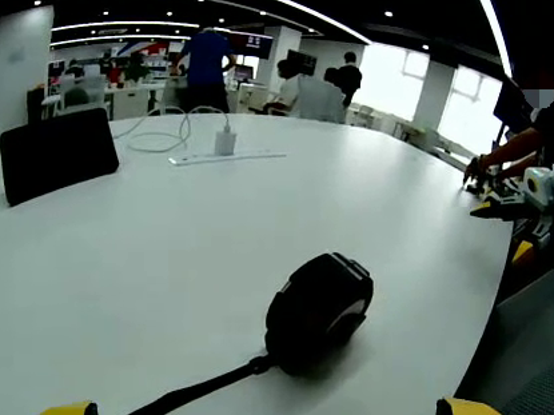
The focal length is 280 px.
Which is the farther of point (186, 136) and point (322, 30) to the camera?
point (322, 30)

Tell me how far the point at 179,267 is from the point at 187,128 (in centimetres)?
67.4

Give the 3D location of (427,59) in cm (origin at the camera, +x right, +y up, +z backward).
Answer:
(289.7, 313.6, -457.4)

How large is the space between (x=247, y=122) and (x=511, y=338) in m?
1.090

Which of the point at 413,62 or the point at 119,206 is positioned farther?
the point at 413,62

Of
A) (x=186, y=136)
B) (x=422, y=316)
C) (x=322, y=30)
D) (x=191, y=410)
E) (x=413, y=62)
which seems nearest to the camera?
(x=191, y=410)

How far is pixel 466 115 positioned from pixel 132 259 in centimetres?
567.5

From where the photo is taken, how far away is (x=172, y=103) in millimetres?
3191

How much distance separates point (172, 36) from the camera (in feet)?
17.574

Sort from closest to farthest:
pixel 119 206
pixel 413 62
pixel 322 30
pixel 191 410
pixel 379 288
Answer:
pixel 191 410, pixel 379 288, pixel 119 206, pixel 413 62, pixel 322 30

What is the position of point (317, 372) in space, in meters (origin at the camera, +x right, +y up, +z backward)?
(0.033, -0.133, -0.202)

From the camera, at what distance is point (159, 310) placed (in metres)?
0.231

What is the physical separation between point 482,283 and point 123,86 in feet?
11.999

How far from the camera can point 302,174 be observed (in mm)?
635

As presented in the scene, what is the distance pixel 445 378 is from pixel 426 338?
5.3 centimetres

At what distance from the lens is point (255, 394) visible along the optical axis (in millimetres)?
177

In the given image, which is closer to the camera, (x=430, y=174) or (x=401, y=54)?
(x=430, y=174)

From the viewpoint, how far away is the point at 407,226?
511mm

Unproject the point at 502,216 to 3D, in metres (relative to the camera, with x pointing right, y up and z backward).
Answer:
(0.397, 0.008, -0.391)

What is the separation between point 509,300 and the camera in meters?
0.325

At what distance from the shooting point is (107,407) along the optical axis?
0.451ft

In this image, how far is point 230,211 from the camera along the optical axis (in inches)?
16.41

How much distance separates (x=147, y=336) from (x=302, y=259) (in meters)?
0.204
